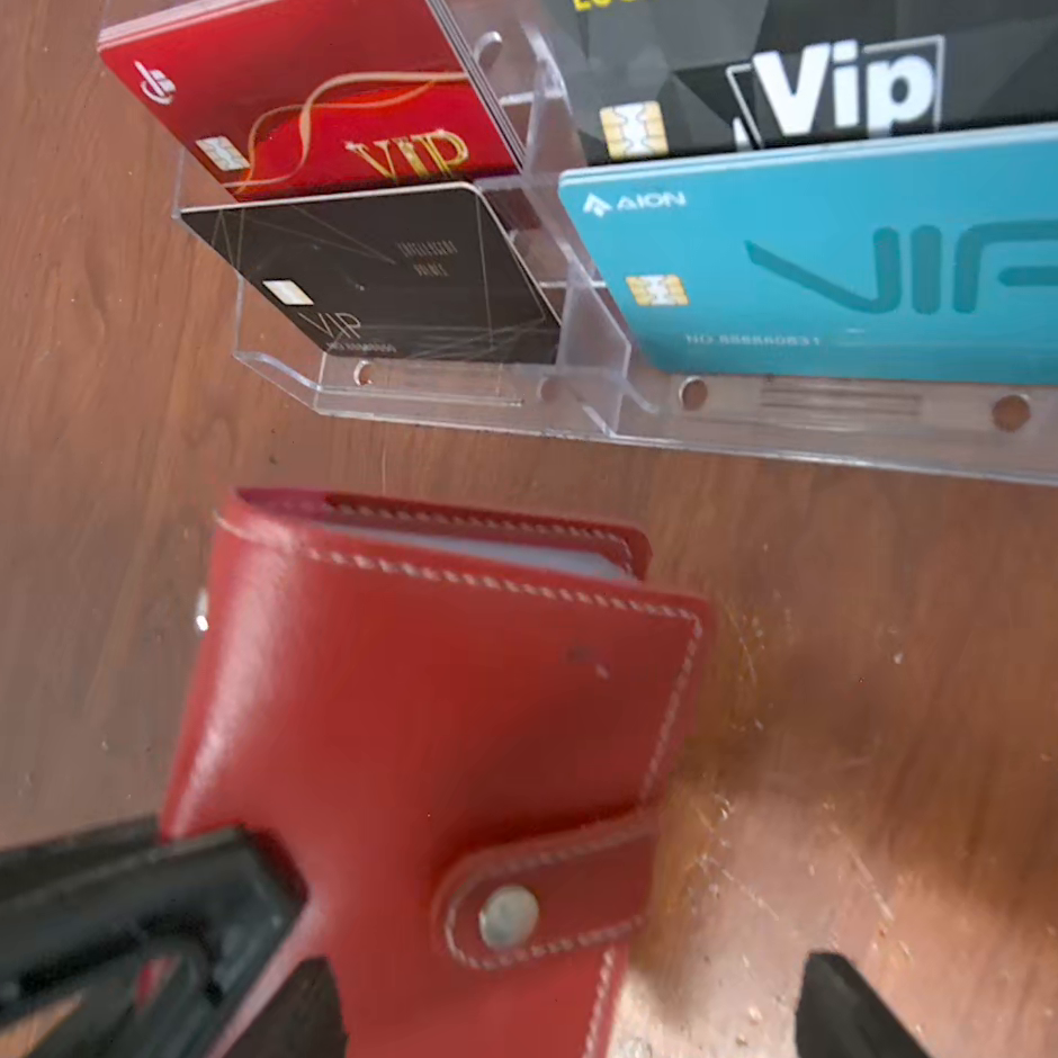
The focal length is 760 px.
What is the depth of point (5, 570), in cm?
29.9
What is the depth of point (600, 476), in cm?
18.0
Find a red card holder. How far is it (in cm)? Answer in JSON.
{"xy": [444, 679], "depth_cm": 10.6}
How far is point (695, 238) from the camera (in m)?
0.129
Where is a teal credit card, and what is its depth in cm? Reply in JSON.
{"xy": [946, 257], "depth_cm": 11.6}
